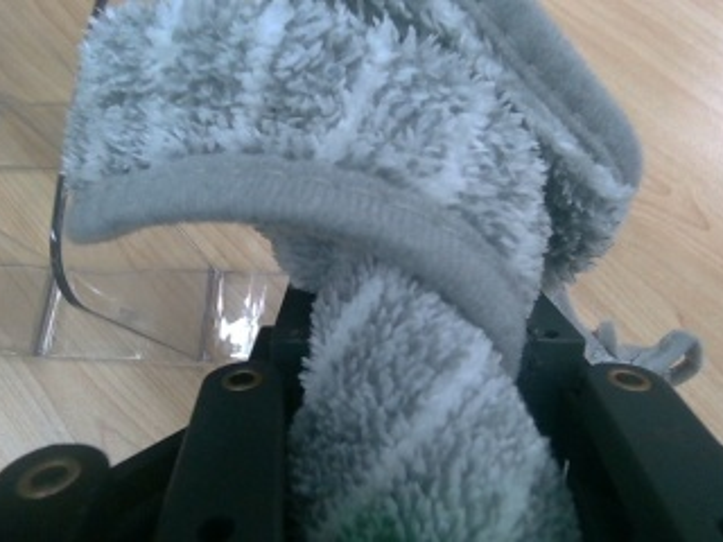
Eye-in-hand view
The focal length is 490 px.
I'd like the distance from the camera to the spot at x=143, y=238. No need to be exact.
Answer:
0.25 meters
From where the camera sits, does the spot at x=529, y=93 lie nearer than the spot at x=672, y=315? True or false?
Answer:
true
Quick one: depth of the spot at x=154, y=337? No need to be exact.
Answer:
0.24 meters
